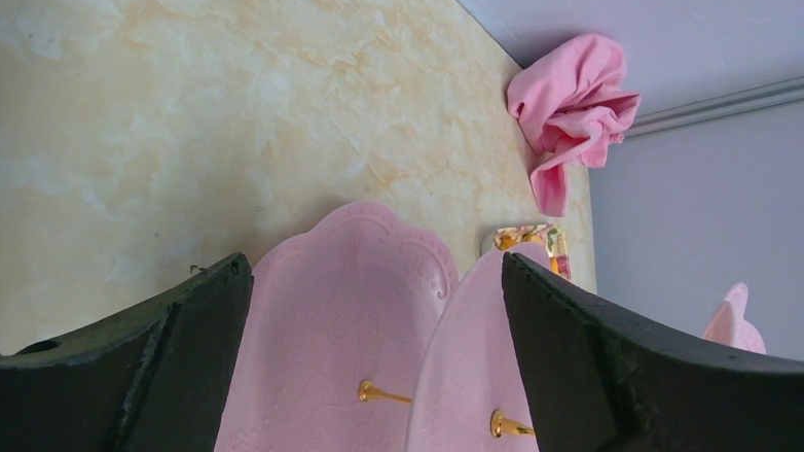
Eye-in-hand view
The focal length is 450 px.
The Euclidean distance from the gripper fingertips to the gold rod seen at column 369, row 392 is 19.6 cm.
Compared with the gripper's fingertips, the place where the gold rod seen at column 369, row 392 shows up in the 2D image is lower.
